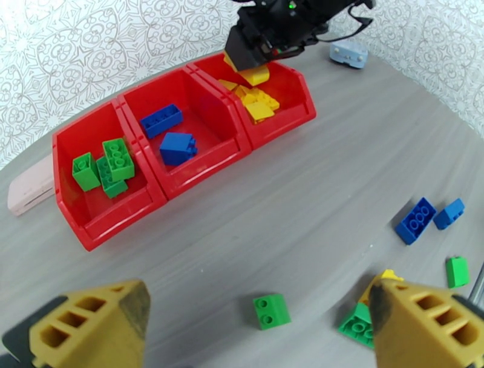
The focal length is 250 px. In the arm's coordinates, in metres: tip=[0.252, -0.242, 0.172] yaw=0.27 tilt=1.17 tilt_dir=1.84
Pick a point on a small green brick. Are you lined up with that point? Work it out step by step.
Small green brick: pixel (85, 169)
Going straight down, the gripper lands at: (252, 330)
Error right in the picture ≈ -0.230 m
Error up in the picture ≈ 0.170 m
Picture right, in the arm's axes = (cos(yaw), sin(yaw)) = (cos(0.27), sin(0.27)) = (0.964, 0.267)
Picture up, in the arm's axes = (-sin(yaw), cos(yaw)) = (-0.267, 0.964)
Move = error right * picture right + error up * picture up = -0.230 * (0.964, 0.267) + 0.170 * (-0.267, 0.964) = (-0.267, 0.102) m
Goal = tip + move = (0.252, -0.242) + (-0.267, 0.102) = (-0.015, -0.140) m
Distance to move = sqrt((-0.267)^2 + 0.102^2) = 0.286 m
Lined up (within 0.02 m)? 0.286 >= 0.02, so no
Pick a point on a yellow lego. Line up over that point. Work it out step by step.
Yellow lego: pixel (390, 272)
Going straight down, the gripper lands at: (252, 330)
Error right in the picture ≈ 0.143 m
Error up in the picture ≈ 0.042 m
Picture right, in the arm's axes = (cos(yaw), sin(yaw)) = (cos(0.27), sin(0.27)) = (0.964, 0.267)
Picture up, in the arm's axes = (-sin(yaw), cos(yaw)) = (-0.267, 0.964)
Move = error right * picture right + error up * picture up = 0.143 * (0.964, 0.267) + 0.042 * (-0.267, 0.964) = (0.127, 0.079) m
Goal = tip + move = (0.252, -0.242) + (0.127, 0.079) = (0.379, -0.163) m
Distance to move = sqrt(0.127^2 + 0.079^2) = 0.150 m
Lined up already (within 0.02 m)? 0.150 >= 0.02, so no
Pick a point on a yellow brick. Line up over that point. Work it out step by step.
Yellow brick: pixel (259, 110)
Going straight down, the gripper lands at: (252, 330)
Error right in the picture ≈ 0.010 m
Error up in the picture ≈ 0.279 m
Picture right, in the arm's axes = (cos(yaw), sin(yaw)) = (cos(0.27), sin(0.27)) = (0.964, 0.267)
Picture up, in the arm's axes = (-sin(yaw), cos(yaw)) = (-0.267, 0.964)
Move = error right * picture right + error up * picture up = 0.010 * (0.964, 0.267) + 0.279 * (-0.267, 0.964) = (-0.065, 0.272) m
Goal = tip + move = (0.252, -0.242) + (-0.065, 0.272) = (0.187, 0.030) m
Distance to move = sqrt((-0.065)^2 + 0.272^2) = 0.280 m
Lined up already (within 0.02 m)? 0.280 >= 0.02, so no
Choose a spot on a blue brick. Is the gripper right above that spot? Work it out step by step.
Blue brick: pixel (417, 220)
Going straight down, the gripper lands at: (252, 330)
Error right in the picture ≈ 0.208 m
Error up in the picture ≈ 0.105 m
Picture right, in the arm's axes = (cos(yaw), sin(yaw)) = (cos(0.27), sin(0.27)) = (0.964, 0.267)
Picture up, in the arm's axes = (-sin(yaw), cos(yaw)) = (-0.267, 0.964)
Move = error right * picture right + error up * picture up = 0.208 * (0.964, 0.267) + 0.105 * (-0.267, 0.964) = (0.172, 0.157) m
Goal = tip + move = (0.252, -0.242) + (0.172, 0.157) = (0.424, -0.085) m
Distance to move = sqrt(0.172^2 + 0.157^2) = 0.233 m
Lined up (within 0.02 m)? 0.233 >= 0.02, so no
